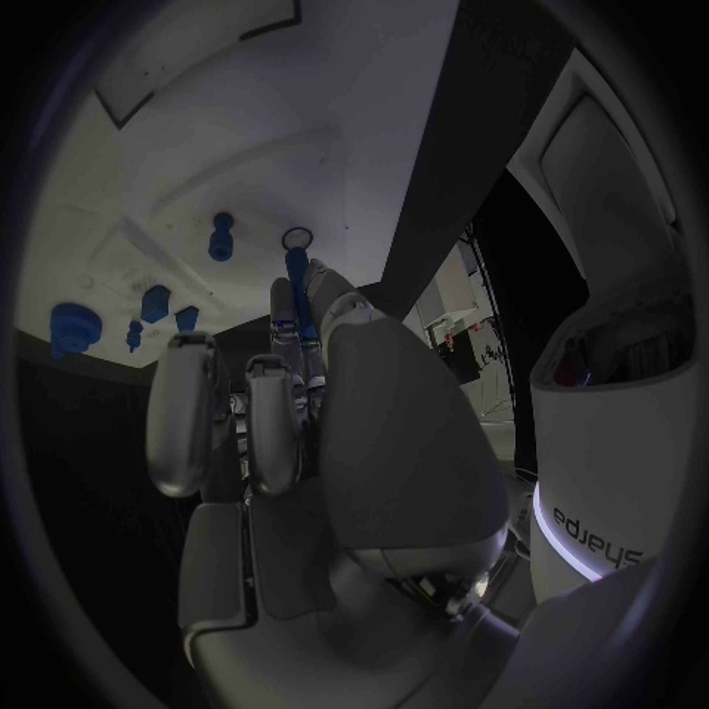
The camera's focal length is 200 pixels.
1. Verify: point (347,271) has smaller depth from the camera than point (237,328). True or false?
True
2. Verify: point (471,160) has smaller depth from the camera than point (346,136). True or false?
False
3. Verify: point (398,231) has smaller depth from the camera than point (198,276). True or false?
False
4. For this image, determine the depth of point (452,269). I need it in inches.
56.0 inches
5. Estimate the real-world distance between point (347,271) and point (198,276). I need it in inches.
5.2 inches
